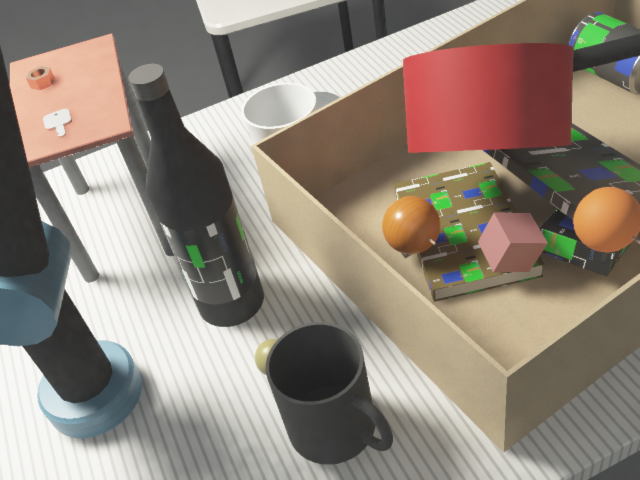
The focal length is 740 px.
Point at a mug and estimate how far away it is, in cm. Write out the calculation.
Location: (319, 376)
Endpoints: (300, 325), (348, 459)
Apparent size = √((348 - 300)² + (459 - 325)²) = 142 px
True size ≈ 13.1 cm
Depth = focal length · true size / apparent size = 740 · 13.1 / 142 = 68.3 cm
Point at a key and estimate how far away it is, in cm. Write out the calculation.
Location: (58, 121)
Endpoints: (46, 129), (71, 120)
Apparent size = √((71 - 46)² + (129 - 120)²) = 27 px
True size ≈ 2.8 cm
Depth = focal length · true size / apparent size = 740 · 2.8 / 27 = 76.7 cm
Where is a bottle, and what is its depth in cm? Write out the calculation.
Location: (196, 209)
Endpoints: (155, 210), (227, 179)
Apparent size = √((227 - 155)² + (210 - 179)²) = 78 px
True size ≈ 7.4 cm
Depth = focal length · true size / apparent size = 740 · 7.4 / 78 = 70.2 cm
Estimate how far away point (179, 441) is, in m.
0.722
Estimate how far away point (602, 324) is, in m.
0.630
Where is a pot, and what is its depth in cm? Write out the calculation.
Location: (498, 94)
Endpoints: (520, 43), (527, 147)
Apparent size = √((527 - 520)² + (147 - 43)²) = 104 px
True size ≈ 9.5 cm
Depth = focal length · true size / apparent size = 740 · 9.5 / 104 = 67.6 cm
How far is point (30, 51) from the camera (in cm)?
270.7
